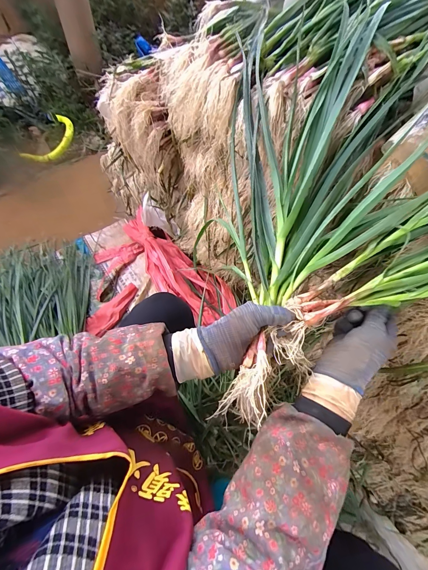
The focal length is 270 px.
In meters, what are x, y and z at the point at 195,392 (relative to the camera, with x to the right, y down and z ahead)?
(-0.051, 0.293, 0.728)

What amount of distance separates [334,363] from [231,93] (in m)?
0.48

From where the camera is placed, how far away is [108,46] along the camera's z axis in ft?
5.32

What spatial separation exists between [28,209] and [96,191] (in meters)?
0.38

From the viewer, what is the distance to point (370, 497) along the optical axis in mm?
652

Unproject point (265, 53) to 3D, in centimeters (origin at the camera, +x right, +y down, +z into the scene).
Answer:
(9.2, -41.3, 47.9)

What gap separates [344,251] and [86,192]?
1.43 metres

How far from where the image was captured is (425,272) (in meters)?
0.34

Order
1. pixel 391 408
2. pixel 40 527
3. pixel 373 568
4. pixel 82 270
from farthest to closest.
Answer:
pixel 82 270
pixel 391 408
pixel 373 568
pixel 40 527

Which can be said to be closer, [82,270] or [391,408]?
[391,408]

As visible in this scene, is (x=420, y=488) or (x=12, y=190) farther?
(x=12, y=190)

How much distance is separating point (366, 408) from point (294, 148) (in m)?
0.54

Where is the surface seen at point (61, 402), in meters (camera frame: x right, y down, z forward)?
(-0.177, 0.137, 0.313)

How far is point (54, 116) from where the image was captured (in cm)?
159.5

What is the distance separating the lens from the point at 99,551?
19.2 cm

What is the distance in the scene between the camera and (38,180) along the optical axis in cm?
143.0

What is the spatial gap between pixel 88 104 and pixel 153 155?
127.3 centimetres

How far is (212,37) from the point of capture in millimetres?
554

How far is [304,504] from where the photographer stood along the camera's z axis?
26.7 cm

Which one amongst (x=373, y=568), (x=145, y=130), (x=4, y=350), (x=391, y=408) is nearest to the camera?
(x=4, y=350)

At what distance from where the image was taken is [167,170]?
828 millimetres

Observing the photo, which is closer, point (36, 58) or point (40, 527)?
point (40, 527)

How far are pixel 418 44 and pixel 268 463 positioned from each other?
0.65m
